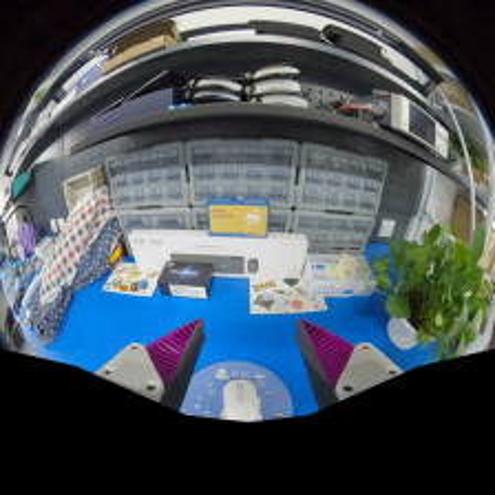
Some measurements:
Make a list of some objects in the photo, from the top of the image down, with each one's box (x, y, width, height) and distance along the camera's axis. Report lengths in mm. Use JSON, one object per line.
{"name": "clear plastic drawer cabinet", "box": [186, 139, 112, 69], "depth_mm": 460}
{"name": "clear plastic drawer cabinet", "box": [106, 141, 82, 67], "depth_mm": 478}
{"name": "clear plastic drawer cabinet", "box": [296, 144, 91, 70], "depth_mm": 463}
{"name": "yellow and blue box", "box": [206, 197, 64, 39], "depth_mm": 466}
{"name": "clear plastic drawer cabinet", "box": [192, 208, 100, 24], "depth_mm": 540}
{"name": "clear plastic drawer cabinet", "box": [292, 210, 84, 44], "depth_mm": 561}
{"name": "cardboard box", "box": [128, 230, 181, 48], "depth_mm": 528}
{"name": "small black box", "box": [157, 261, 57, 37], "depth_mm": 492}
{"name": "sticker sheet", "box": [104, 263, 55, 33], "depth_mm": 544}
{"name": "sticker sheet", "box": [250, 278, 77, 36], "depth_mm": 520}
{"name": "white computer mouse", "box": [221, 380, 42, 42], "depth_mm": 276}

